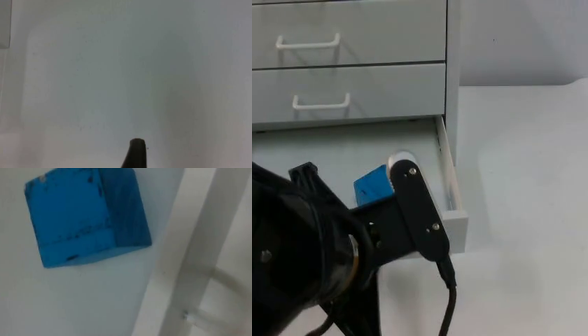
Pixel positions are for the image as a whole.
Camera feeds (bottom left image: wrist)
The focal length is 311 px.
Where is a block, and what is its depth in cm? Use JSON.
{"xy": [85, 210], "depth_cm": 16.6}
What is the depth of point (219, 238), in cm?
17.1
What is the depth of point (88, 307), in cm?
23.9
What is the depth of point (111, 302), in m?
0.226
